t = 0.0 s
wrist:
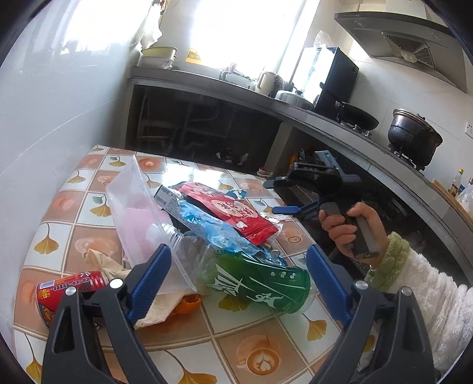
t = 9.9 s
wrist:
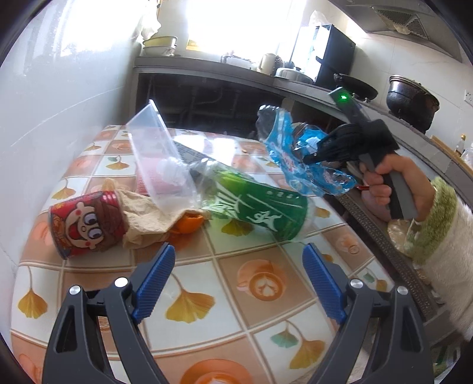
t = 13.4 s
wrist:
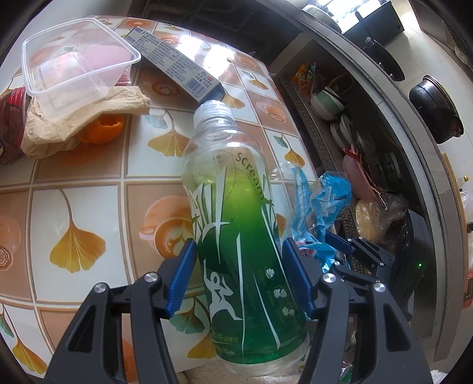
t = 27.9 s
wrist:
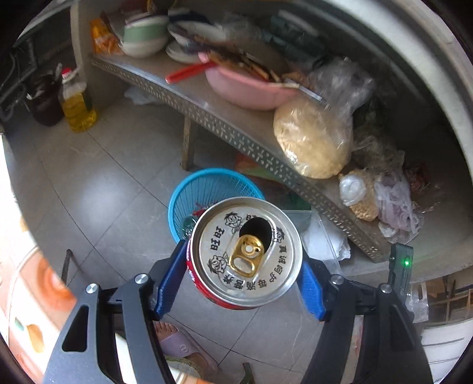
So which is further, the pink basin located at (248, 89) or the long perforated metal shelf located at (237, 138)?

the long perforated metal shelf

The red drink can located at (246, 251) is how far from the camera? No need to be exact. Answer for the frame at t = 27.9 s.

9 centimeters

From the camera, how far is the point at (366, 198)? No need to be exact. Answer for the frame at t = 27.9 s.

35 centimeters

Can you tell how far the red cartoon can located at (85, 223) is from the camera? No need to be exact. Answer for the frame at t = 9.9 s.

14 centimeters

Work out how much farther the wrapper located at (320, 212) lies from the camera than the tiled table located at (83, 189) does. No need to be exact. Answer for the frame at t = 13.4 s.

12 centimeters

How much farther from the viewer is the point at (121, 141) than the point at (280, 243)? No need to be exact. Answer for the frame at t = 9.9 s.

16 centimeters

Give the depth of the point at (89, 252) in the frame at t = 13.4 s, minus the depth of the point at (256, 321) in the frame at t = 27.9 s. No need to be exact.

-45 centimeters

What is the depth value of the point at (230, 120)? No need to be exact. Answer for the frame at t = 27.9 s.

37 centimeters

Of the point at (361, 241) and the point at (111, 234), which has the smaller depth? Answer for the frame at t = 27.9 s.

the point at (361, 241)

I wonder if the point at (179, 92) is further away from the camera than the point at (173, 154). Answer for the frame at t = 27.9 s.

no

